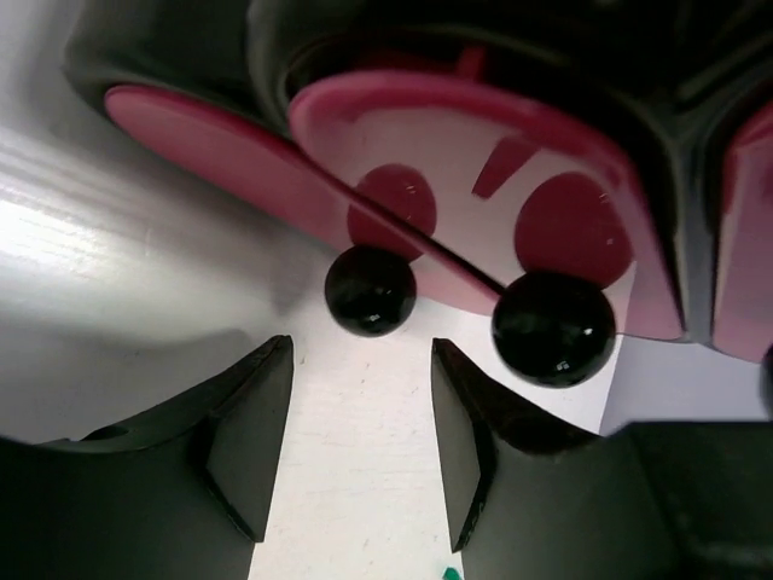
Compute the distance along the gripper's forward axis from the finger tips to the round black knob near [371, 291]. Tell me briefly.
About 1.1 cm along the axis.

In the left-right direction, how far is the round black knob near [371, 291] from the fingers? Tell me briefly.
0.3 cm right to line up with the round black knob near [371, 291].

